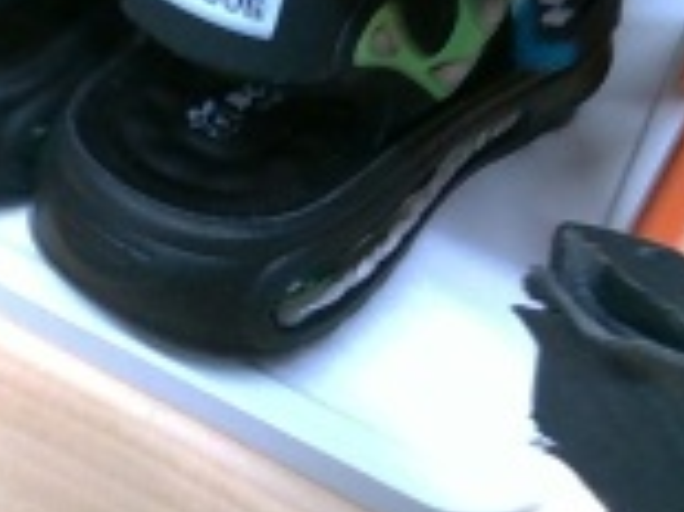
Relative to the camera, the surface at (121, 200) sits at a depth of 17.6 cm.
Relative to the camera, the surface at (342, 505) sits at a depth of 19.2 cm.
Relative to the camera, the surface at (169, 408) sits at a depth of 19.8 cm.
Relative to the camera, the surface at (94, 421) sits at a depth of 19.3 cm.
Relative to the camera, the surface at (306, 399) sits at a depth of 19.2 cm.
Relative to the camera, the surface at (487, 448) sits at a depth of 19.0 cm.
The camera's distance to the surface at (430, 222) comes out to 22.6 cm.
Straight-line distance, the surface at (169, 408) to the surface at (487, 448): 6.3 cm.
